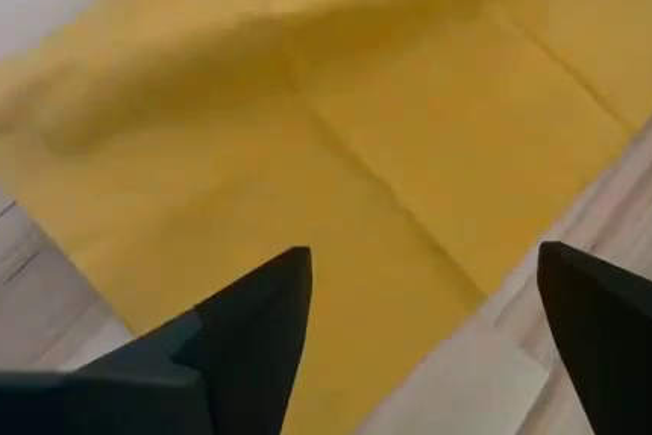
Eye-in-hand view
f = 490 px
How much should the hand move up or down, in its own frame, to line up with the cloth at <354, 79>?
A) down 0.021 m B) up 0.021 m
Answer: B)
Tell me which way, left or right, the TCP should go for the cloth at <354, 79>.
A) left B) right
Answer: A)
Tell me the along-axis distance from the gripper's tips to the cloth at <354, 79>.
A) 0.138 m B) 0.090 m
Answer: A)
